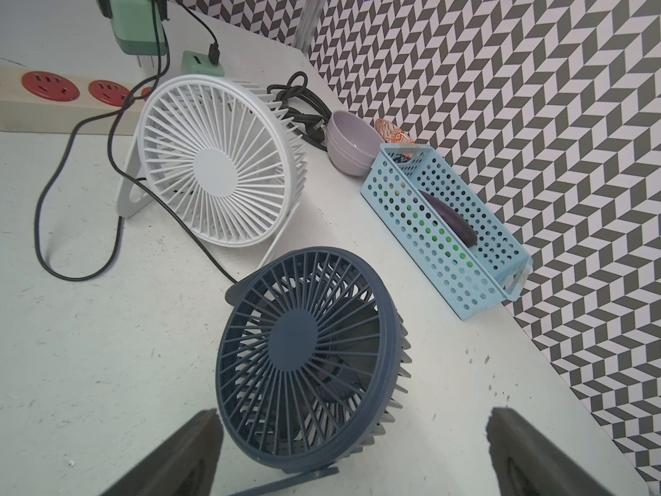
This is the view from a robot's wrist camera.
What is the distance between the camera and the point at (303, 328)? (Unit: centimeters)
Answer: around 16.6 centimeters
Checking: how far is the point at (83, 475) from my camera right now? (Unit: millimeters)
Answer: around 158 millimeters
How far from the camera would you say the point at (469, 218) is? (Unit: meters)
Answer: around 0.536 meters
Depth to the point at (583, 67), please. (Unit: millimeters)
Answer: around 415 millimeters
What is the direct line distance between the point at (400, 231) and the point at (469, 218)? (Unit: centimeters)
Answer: around 18.2 centimeters
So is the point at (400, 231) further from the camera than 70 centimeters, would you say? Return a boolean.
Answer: false
